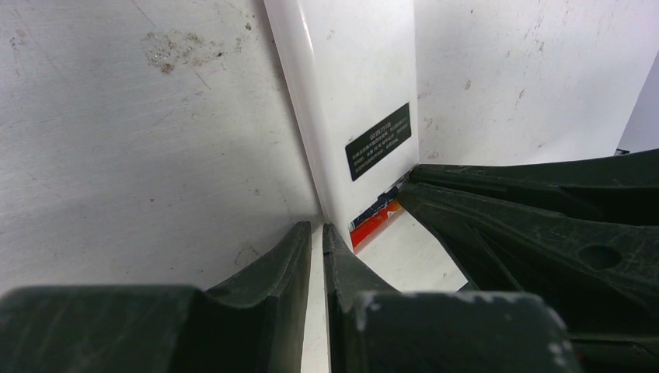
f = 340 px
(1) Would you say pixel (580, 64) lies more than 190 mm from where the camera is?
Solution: Yep.
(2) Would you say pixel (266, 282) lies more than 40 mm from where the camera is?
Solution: Yep.
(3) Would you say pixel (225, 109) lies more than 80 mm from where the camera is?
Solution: Yep.
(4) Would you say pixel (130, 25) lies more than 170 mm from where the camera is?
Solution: Nope.
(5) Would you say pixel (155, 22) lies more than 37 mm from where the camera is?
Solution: Yep.
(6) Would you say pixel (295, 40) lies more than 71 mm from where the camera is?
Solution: Yep.
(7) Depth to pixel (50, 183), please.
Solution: ~86 mm.
